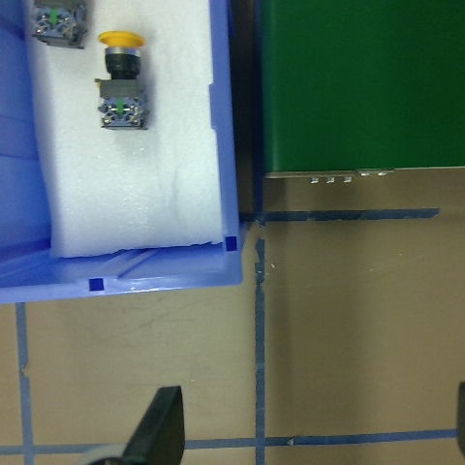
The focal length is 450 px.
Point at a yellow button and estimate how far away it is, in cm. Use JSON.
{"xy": [114, 38], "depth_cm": 38.3}
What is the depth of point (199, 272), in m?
0.331
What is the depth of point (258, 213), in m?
0.463
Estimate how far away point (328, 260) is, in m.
0.470
